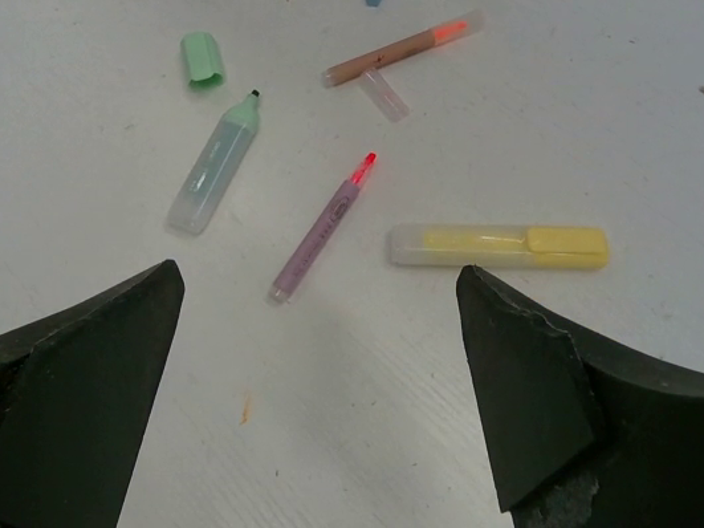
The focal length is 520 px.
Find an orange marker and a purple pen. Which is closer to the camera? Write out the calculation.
Orange marker: at (469, 23), depth: about 36.3 cm
Purple pen: at (344, 198), depth: about 30.5 cm
Compare the depths: 30.5 < 36.3
Closer to the camera: purple pen
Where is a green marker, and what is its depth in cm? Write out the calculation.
Pixel: (196, 202)
Opposite edges: (202, 151), (235, 169)
Apparent size = sqrt((235 - 202)^2 + (169 - 151)^2) = 38 px
Physical size: about 2.3 cm
Depth = focal length * physical size / apparent size = 520 * 2.3 / 38 = 31.5 cm
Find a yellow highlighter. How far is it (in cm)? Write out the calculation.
Pixel: (416, 244)
Opposite edges: (390, 245), (607, 248)
Apparent size = sqrt((607 - 390)^2 + (248 - 245)^2) = 217 px
Physical size: about 11.7 cm
Depth = focal length * physical size / apparent size = 520 * 11.7 / 217 = 28.0 cm
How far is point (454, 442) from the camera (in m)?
0.258
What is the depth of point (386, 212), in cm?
30.9
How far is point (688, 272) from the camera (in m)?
0.285
